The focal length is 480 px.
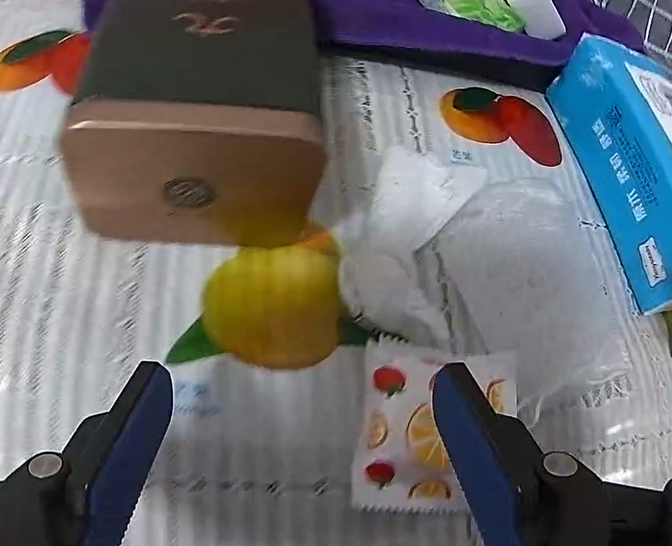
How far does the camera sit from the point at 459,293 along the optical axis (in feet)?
0.632

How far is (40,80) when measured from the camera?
18.4 centimetres

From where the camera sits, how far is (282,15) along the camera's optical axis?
0.487 feet

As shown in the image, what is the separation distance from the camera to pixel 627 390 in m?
0.194

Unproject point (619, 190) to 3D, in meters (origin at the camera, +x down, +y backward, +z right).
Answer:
(-0.043, -0.227, 0.158)

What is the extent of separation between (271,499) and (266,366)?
1.78 inches

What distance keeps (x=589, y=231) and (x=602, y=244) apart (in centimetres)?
1.1

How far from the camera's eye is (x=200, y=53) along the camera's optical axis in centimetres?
13.0

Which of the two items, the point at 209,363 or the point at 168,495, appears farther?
the point at 209,363

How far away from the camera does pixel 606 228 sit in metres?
0.242

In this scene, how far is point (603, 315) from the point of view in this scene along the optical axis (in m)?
0.210

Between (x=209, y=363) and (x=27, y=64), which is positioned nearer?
(x=209, y=363)

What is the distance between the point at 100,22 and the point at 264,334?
124 millimetres

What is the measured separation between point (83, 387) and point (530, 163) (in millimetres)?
240

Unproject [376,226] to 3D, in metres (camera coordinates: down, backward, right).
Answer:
(-0.019, -0.196, 0.017)

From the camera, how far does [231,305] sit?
0.165 metres

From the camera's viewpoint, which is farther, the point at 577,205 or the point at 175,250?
the point at 577,205
